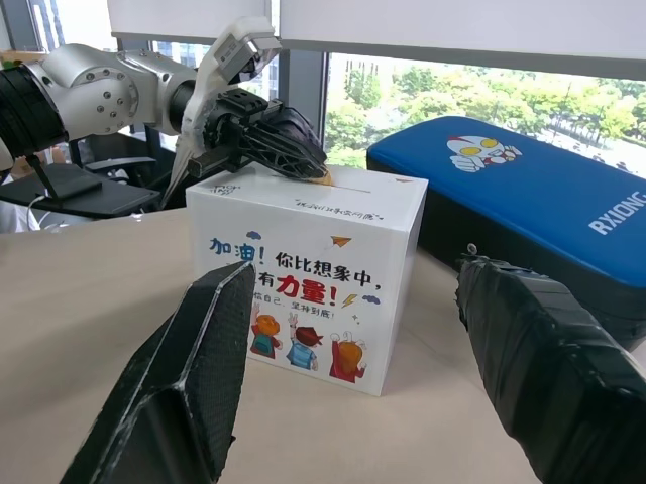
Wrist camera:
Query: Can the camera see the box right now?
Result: Yes
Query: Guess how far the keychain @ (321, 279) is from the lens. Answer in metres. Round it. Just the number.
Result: Not visible
